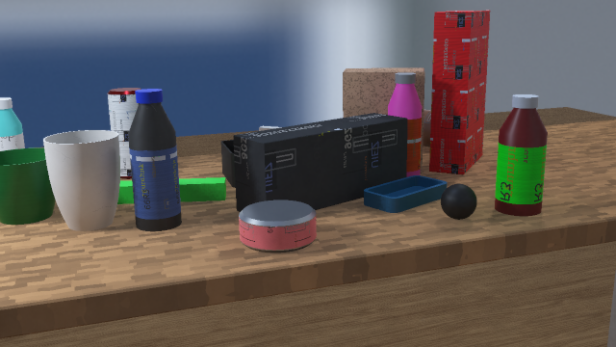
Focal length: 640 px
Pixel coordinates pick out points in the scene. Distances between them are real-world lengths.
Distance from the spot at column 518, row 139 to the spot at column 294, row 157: 27 cm
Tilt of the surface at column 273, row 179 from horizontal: 90 degrees
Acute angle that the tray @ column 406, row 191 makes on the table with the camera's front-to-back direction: 49 degrees
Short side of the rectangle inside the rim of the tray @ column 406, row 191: 5 cm
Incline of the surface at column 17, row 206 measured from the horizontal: 75 degrees
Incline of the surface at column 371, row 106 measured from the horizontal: 90 degrees
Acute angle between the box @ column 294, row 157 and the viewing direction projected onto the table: 51 degrees
